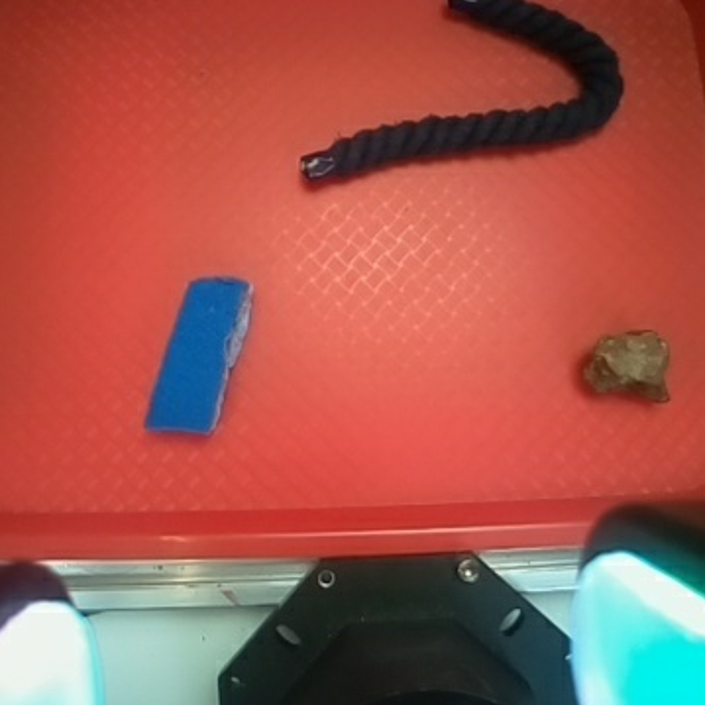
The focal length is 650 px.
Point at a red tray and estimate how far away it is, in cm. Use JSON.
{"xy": [42, 156], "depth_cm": 29.9}
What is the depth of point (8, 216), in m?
0.30
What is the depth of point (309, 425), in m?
0.29
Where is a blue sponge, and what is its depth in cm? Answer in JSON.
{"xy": [203, 354], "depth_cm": 27.3}
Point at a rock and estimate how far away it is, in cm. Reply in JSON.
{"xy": [629, 364], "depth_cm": 26.5}
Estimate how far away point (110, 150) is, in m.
0.30
